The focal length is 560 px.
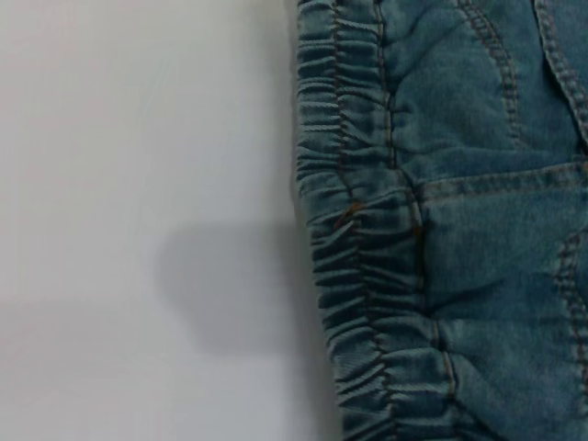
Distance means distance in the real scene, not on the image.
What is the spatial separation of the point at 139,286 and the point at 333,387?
0.089 m

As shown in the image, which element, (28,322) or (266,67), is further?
(266,67)

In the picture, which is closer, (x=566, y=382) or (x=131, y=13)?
(x=566, y=382)

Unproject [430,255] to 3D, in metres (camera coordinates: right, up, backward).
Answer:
(0.060, -0.014, -0.233)

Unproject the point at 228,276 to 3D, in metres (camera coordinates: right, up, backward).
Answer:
(-0.025, -0.022, -0.237)

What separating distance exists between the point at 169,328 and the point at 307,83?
131 mm

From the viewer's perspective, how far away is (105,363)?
21.8 cm

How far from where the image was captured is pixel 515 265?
9.35 inches

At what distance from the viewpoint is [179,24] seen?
28.7cm

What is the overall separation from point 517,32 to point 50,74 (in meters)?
0.234

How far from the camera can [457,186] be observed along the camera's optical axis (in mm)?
243

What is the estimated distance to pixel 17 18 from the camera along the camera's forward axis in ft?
0.917

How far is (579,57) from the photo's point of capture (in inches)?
11.62

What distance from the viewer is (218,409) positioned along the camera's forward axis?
0.216 meters

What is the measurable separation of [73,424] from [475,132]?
21.0 cm

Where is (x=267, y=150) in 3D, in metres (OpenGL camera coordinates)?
(-0.009, 0.034, -0.263)

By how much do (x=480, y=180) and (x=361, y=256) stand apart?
0.062 metres

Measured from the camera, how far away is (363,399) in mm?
210

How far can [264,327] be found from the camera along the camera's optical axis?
23.0cm

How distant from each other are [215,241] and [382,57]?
12.4 cm

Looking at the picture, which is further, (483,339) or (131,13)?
(131,13)
